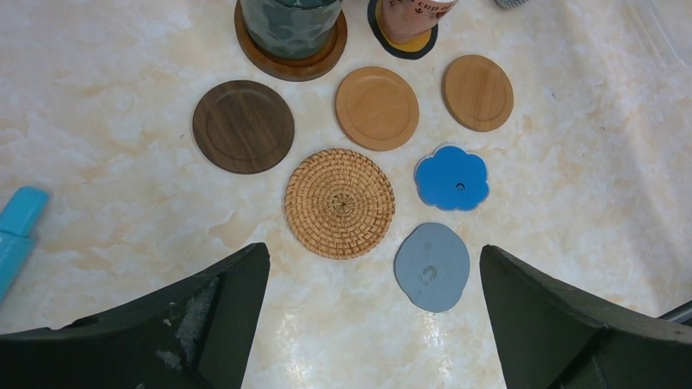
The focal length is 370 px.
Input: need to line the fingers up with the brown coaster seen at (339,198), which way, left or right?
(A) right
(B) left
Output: (B)
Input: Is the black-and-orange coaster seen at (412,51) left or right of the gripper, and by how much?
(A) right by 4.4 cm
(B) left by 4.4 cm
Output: (A)
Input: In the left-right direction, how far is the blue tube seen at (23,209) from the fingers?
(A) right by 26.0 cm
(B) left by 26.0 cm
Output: (B)
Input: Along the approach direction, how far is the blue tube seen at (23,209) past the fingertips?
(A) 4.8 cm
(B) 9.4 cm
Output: (B)
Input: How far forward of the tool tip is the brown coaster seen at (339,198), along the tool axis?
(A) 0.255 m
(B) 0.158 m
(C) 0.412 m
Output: (B)
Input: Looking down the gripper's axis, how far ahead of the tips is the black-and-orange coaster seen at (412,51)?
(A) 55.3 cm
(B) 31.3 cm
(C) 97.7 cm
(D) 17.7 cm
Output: (B)
